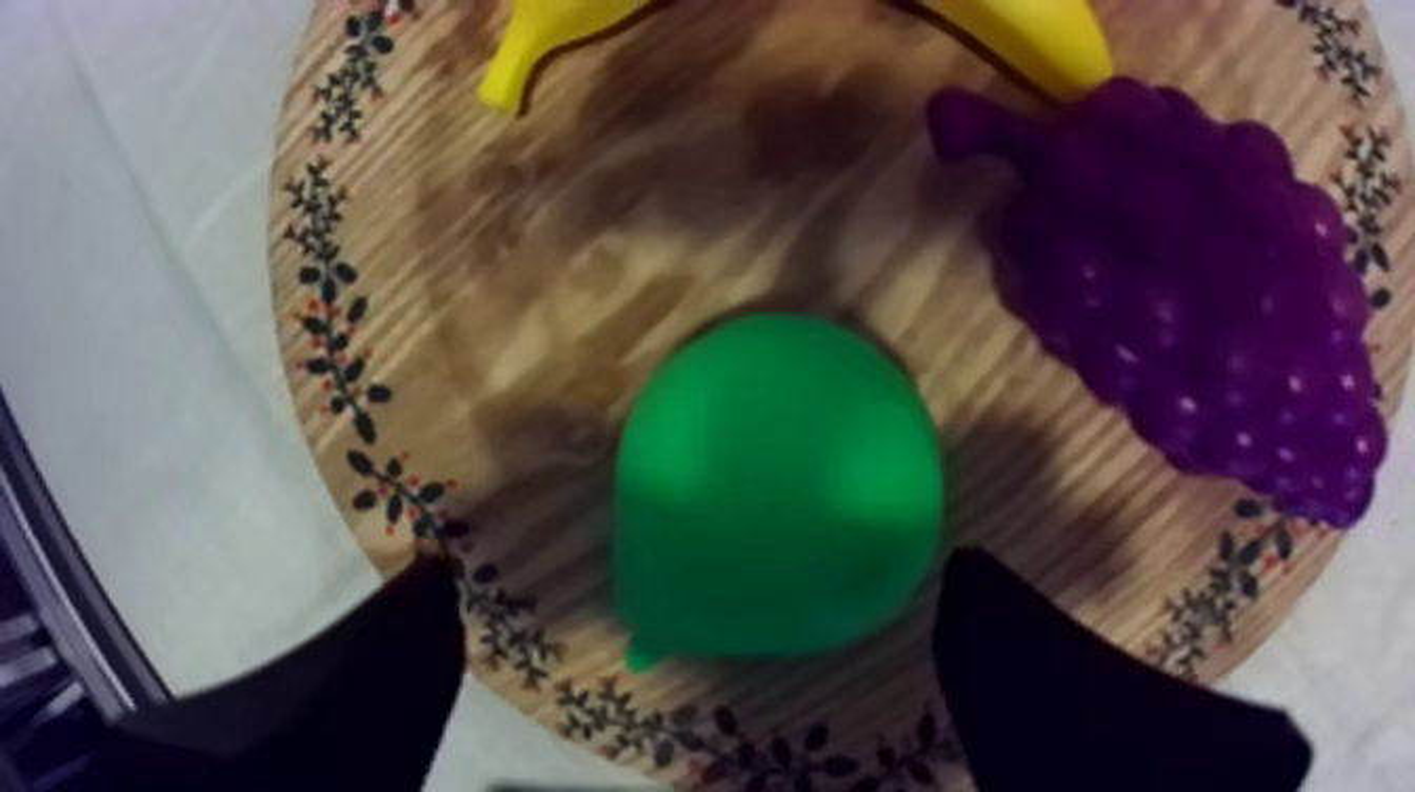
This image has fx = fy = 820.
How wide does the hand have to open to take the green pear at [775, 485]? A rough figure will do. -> Somewhere near 0.06m.
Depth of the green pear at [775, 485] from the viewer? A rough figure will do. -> 0.13m from the camera.
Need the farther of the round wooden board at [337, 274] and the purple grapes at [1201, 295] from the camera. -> The round wooden board is the more distant one.
